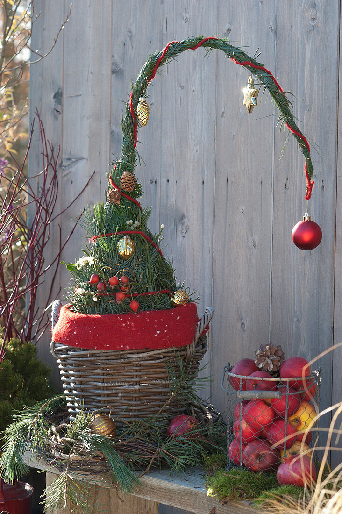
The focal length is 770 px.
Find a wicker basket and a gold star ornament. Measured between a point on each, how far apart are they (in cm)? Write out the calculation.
Wicker basket: at (124, 375), depth ~ 155.9 cm
Gold star ornament: at (250, 96), depth ~ 156.7 cm
Offset across the image ~ 62.0 cm
Depth offset = 156.7 - 155.9 = 0.8 cm
Total distance = sqrt(offset across the image**2 + depth offset**2) = sqrt(62.0**2 + 0.8**2) = 62.0 cm
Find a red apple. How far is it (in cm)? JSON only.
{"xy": [296, 471], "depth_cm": 139.3}
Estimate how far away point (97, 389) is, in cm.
157.2
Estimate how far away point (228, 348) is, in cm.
187.8
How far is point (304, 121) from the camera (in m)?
1.731
